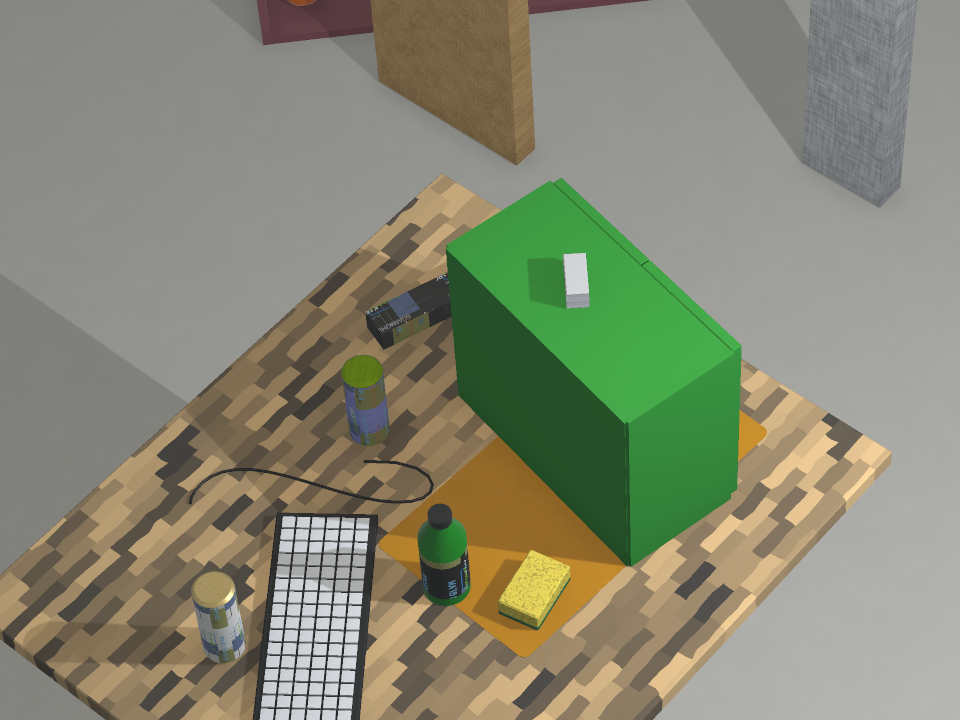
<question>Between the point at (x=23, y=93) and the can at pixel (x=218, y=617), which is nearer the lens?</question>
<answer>the can at pixel (x=218, y=617)</answer>
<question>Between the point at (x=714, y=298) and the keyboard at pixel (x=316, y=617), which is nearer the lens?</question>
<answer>the keyboard at pixel (x=316, y=617)</answer>
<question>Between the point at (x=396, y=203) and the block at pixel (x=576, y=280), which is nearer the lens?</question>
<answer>the block at pixel (x=576, y=280)</answer>
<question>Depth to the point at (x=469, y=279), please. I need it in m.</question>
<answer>approx. 3.87 m</answer>
